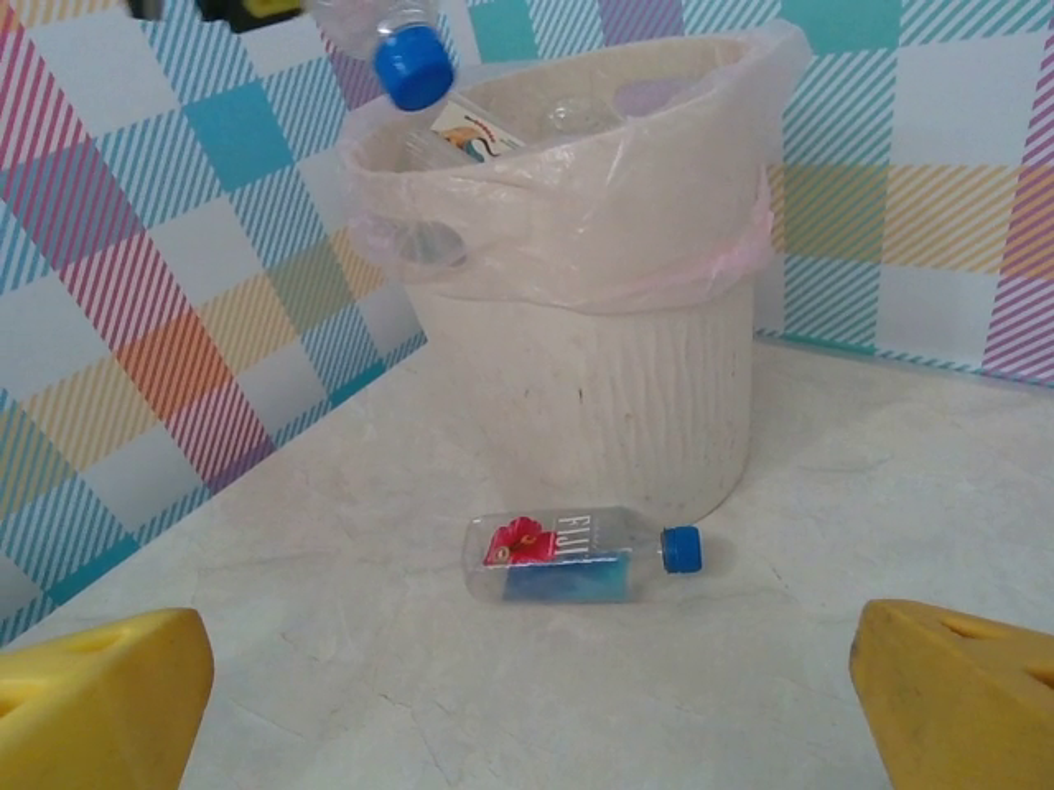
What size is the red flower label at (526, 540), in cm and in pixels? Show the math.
Actual size ≈ 4.5 cm
Edges: (492, 542), (556, 539)
Apparent size = sqrt((556 - 492)^2 + (542 - 539)^2) = 64 px
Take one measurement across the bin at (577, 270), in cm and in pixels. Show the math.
Actual size ≈ 35.1 cm
Edges: (567, 60), (635, 507)
Apparent size = sqrt((635 - 567)^2 + (507 - 60)^2) = 452 px
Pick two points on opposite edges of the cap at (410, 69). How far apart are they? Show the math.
Actual size ≈ 2.7 cm
Edges: (383, 83), (445, 52)
Apparent size = sqrt((445 - 383)^2 + (83 - 52)^2) = 69 px
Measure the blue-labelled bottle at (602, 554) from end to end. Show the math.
Actual size ≈ 16.0 cm
Edges: (463, 560), (702, 551)
Apparent size = sqrt((702 - 463)^2 + (560 - 551)^2) = 239 px
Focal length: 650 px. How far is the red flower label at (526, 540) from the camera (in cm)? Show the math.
Distance from the camera = focal length * actual size / apparent size = 650 * 4.5 / 64 = 45.7 cm
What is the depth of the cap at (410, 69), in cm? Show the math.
Distance from the camera = focal length * actual size / apparent size = 650 * 2.7 / 69 = 25.4 cm
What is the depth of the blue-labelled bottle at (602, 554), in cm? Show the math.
Distance from the camera = focal length * actual size / apparent size = 650 * 16.0 / 239 = 43.5 cm
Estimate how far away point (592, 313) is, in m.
0.352
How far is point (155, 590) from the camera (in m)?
0.572
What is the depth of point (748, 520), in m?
0.475
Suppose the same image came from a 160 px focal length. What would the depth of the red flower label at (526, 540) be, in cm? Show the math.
Distance from the camera = focal length * actual size / apparent size = 160 * 4.5 / 64 = 11.2 cm
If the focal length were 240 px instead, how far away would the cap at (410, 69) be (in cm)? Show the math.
Distance from the camera = focal length * actual size / apparent size = 240 * 2.7 / 69 = 9.4 cm
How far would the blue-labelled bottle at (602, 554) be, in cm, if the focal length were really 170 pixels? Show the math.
Distance from the camera = focal length * actual size / apparent size = 170 * 16.0 / 239 = 11.4 cm
